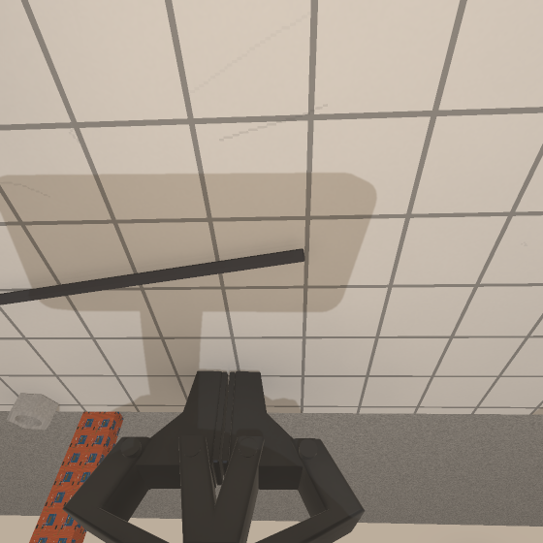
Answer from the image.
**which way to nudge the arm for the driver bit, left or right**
Left

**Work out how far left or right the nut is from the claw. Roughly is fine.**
Left 66 mm

